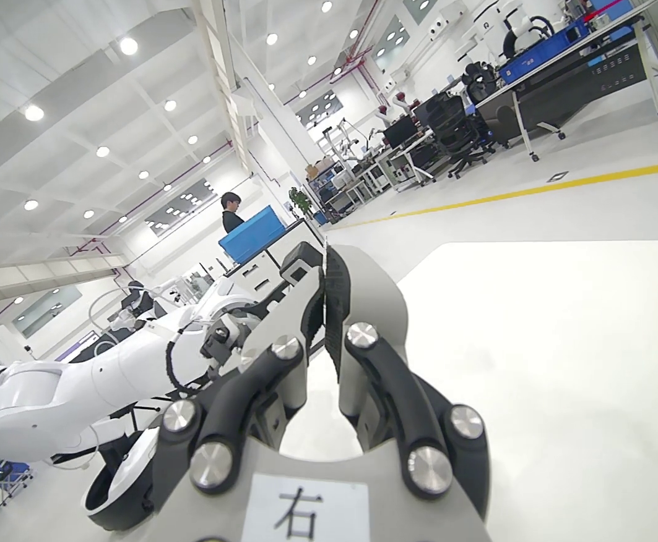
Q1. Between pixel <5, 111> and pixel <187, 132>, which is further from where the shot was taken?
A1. pixel <187, 132>

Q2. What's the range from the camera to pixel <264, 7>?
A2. 4.0 m

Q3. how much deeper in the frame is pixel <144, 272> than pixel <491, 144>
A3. 2.3 m

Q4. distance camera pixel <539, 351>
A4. 0.3 m

